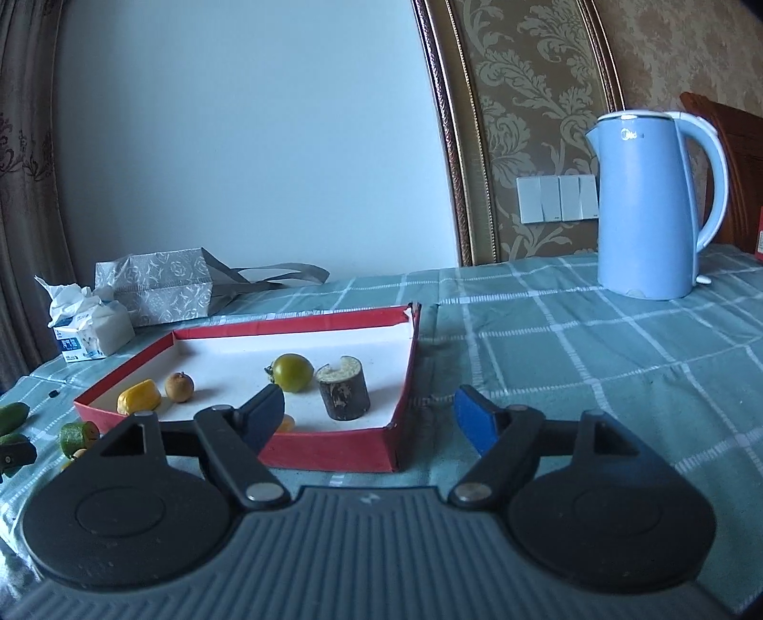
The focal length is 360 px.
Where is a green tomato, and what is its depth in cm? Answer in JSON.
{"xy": [290, 371], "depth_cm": 28.7}
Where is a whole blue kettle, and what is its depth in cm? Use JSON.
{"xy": [653, 240], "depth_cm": 32.1}
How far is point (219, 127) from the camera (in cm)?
75.0
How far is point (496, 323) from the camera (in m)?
0.36
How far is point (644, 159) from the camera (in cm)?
30.2
